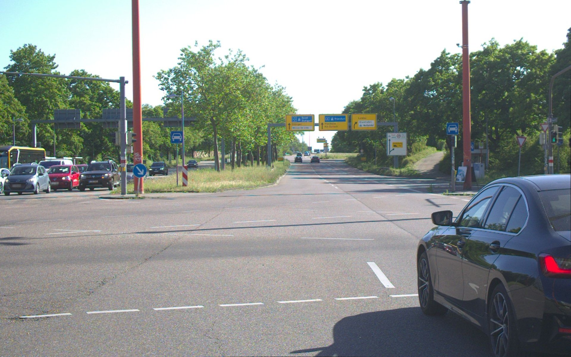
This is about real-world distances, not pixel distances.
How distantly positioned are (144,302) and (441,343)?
387cm

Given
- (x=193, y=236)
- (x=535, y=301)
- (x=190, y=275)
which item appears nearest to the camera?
(x=535, y=301)

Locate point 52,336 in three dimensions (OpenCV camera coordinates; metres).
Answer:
(-2.08, 1.45, 9.17)

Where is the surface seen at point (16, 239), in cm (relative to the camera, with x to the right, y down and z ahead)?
(-520, 124, 1987)

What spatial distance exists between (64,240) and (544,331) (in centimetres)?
1427

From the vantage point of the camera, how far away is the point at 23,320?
10220mm

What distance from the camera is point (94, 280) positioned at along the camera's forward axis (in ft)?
43.4

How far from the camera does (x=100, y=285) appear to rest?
501 inches

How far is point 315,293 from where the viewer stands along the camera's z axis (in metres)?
12.2

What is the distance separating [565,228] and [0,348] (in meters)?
4.76

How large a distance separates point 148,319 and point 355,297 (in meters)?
2.71

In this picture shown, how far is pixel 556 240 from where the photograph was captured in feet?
22.6

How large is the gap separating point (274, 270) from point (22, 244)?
6.44 meters

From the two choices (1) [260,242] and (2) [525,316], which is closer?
(2) [525,316]

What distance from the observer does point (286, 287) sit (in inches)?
495

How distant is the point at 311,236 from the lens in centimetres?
2066

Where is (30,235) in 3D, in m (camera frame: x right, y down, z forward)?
(-5.15, 1.22, 20.75)

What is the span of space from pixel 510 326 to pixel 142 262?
29.3ft

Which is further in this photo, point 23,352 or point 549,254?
point 23,352

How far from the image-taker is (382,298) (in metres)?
11.8

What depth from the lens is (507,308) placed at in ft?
24.6

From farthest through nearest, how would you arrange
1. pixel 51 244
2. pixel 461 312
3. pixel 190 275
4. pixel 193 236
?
1. pixel 193 236
2. pixel 51 244
3. pixel 190 275
4. pixel 461 312

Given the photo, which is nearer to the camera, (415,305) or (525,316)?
(525,316)
